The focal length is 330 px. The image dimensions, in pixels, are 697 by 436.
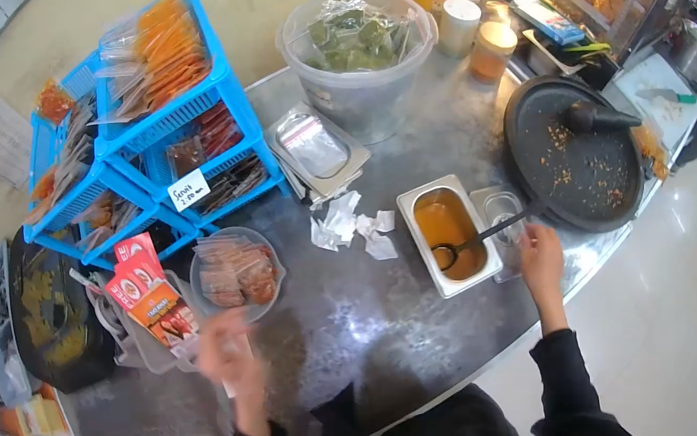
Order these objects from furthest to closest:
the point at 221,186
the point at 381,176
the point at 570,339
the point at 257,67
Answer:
the point at 257,67
the point at 381,176
the point at 221,186
the point at 570,339

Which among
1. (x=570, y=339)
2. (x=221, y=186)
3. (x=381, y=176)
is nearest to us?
(x=570, y=339)

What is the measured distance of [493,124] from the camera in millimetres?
658

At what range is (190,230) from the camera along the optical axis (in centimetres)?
55.5

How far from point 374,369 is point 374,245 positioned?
22.2 centimetres

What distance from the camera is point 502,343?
1.720 ft

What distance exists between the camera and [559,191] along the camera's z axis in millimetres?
542

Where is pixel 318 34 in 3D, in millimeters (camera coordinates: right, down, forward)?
(-55, -319, 509)

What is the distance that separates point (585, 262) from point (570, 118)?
1.064 ft

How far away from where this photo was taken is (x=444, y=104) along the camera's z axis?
66.3 cm

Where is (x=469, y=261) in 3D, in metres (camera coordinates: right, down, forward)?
(0.203, 0.075, 0.522)

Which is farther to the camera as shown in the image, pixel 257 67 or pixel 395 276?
pixel 257 67

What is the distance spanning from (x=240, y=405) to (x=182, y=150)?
381 millimetres

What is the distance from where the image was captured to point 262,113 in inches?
28.53

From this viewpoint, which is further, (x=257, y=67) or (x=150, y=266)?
(x=257, y=67)

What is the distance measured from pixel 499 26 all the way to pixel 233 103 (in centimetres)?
59.6

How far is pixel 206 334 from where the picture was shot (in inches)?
12.36

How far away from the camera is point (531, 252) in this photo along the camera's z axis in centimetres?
45.3

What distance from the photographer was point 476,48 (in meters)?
0.642

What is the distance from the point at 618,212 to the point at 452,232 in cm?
38.5

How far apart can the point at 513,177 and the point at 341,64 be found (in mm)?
408

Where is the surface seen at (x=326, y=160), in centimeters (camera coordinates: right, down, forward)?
(-3.7, -9.6, 54.3)
